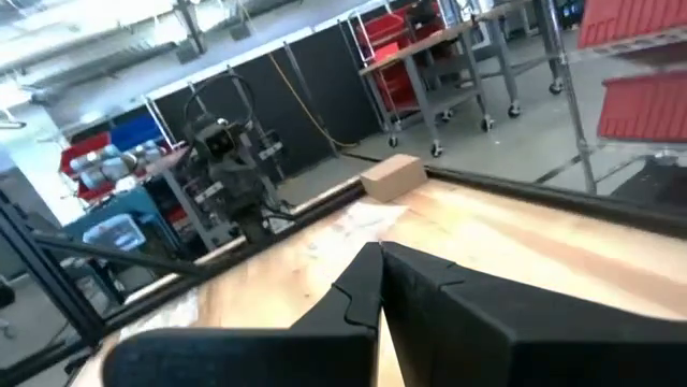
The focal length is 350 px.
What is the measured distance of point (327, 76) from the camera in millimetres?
4319

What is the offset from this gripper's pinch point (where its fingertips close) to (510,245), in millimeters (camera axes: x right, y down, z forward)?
(181, 39, 295)

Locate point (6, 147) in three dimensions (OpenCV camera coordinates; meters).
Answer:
(-3.729, -0.531, 3.791)

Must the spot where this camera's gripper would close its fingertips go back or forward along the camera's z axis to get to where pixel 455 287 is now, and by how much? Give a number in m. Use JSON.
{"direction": "back", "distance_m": 0.042}

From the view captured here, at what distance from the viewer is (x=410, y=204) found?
0.64 meters

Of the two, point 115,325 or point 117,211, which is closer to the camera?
point 115,325

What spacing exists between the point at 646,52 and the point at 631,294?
3.670 ft

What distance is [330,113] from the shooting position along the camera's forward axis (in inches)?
174.49

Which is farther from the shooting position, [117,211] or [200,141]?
[117,211]

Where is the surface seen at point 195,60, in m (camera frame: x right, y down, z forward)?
(-1.931, -1.738, 4.443)

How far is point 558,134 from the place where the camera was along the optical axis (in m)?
2.49

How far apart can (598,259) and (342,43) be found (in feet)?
14.41

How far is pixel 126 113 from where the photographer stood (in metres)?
3.84

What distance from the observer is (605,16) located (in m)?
1.09

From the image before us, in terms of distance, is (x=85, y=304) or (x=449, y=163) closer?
(x=85, y=304)

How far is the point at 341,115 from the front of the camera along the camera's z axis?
446.5cm

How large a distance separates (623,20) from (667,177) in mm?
683

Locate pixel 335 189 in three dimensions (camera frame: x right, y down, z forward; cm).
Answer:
(-2.5, -1.5, 82.9)

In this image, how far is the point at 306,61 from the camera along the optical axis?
4.24 m

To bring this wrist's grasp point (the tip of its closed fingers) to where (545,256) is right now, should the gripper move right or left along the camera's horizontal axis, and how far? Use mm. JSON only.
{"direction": "right", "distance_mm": 200}

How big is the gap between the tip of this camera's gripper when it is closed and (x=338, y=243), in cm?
50.4

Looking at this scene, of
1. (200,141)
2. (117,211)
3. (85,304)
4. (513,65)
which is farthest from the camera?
(513,65)

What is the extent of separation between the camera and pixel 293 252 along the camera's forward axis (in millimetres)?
658

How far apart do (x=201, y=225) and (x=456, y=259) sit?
7.784 ft

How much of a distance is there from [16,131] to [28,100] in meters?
0.48

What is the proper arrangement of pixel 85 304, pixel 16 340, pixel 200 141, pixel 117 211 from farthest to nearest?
pixel 16 340
pixel 117 211
pixel 85 304
pixel 200 141

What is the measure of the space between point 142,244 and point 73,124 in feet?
9.95
